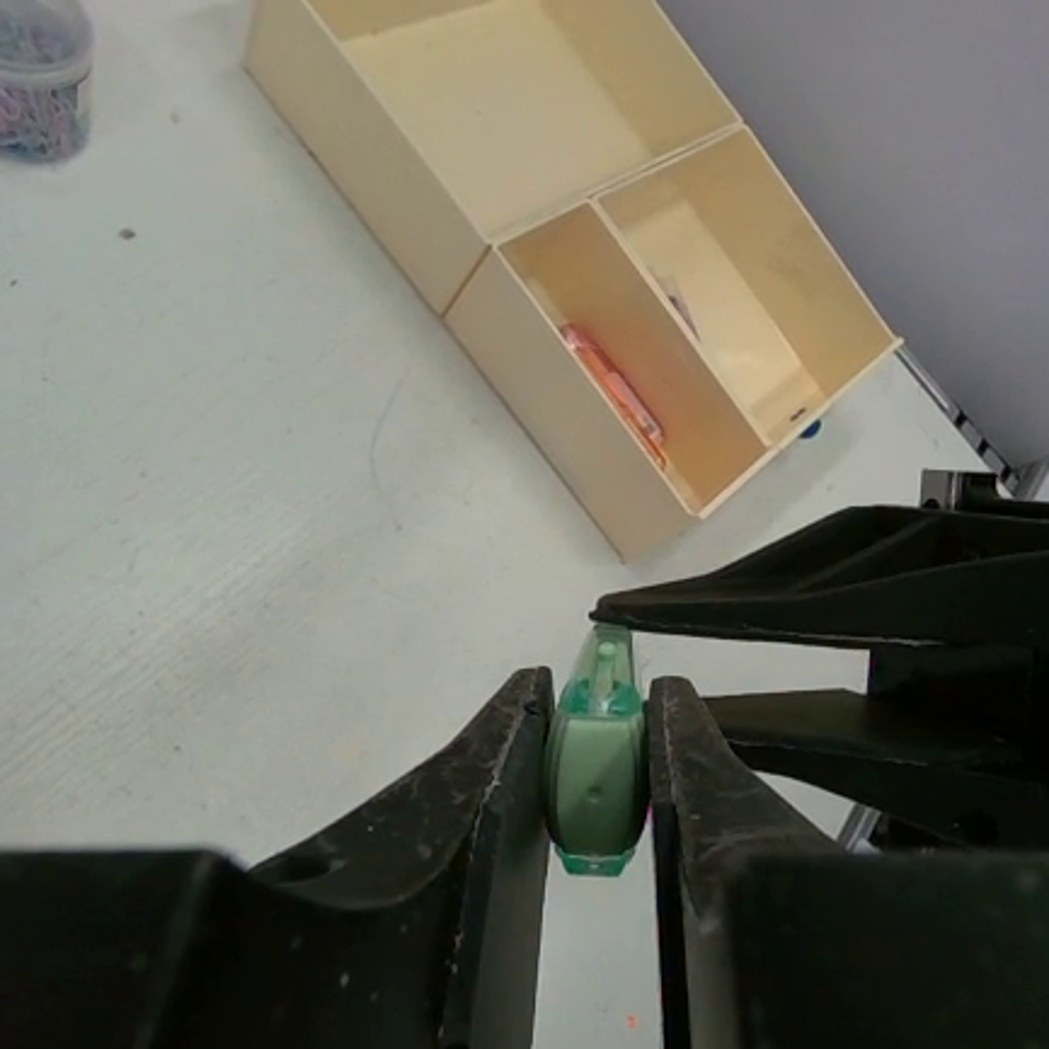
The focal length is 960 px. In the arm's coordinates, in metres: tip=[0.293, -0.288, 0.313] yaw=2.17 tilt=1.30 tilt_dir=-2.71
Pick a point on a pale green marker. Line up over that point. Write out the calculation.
Pale green marker: at (599, 793)
Where the gripper would land: (238, 853)
Gap right in the picture ≈ -0.011 m (measured in the arm's xy plane; from this camera angle, the point appears right of the landing spot)
Gap up in the picture ≈ -0.018 m (measured in the arm's xy plane; from this camera angle, the point appears above the landing spot)
Picture right, in the arm's axes = (cos(yaw), sin(yaw)) = (cos(2.17), sin(2.17)) = (-0.564, 0.826)
Picture up, in the arm's axes = (-sin(yaw), cos(yaw)) = (-0.826, -0.564)
Move = gap right × picture right + gap up × picture up = -0.011 × (-0.564, 0.826) + (-0.018) × (-0.826, -0.564) = (0.021, 0.001) m
New position = tip + move = (0.293, -0.288) + (0.021, 0.001) = (0.314, -0.287) m
Distance to move = √(0.021² + 0.001²) = 0.021 m
Lined up already (within 0.02 m)? 0.021 ≥ 0.02, so no
